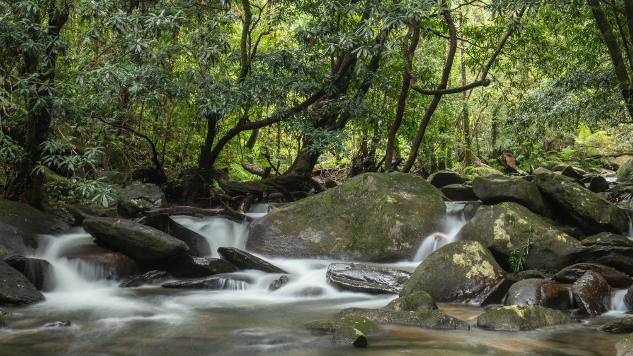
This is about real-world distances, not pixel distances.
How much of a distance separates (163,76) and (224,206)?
3.01m

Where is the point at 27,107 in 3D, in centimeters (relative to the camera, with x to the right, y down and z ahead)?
(-416, -103, 799)

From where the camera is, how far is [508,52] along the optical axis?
11.8 meters

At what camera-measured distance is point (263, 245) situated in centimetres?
952

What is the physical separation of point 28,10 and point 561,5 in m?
7.29

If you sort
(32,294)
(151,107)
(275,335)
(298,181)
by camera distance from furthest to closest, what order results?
1. (298,181)
2. (151,107)
3. (32,294)
4. (275,335)

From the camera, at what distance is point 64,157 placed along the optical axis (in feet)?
24.1

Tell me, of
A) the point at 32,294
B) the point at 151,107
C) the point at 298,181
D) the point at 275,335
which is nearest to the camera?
the point at 275,335

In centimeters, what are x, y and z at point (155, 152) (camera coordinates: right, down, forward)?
(-316, -51, 1087)

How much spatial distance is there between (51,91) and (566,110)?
33.2 feet

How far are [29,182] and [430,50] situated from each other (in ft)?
31.9

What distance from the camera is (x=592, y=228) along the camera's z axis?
8900 millimetres

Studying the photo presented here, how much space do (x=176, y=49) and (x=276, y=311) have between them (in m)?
4.03

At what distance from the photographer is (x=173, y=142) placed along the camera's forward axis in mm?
13418

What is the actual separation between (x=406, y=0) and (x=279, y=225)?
4.28m

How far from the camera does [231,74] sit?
10851 millimetres

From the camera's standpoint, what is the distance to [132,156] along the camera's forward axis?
47.1ft

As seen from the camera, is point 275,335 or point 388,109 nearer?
point 275,335

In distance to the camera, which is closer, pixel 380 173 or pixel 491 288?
pixel 491 288

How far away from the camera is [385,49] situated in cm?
874

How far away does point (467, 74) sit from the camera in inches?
956

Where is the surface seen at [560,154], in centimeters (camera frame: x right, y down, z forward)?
(1122, -107, 2533)

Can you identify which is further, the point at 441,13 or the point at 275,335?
the point at 441,13
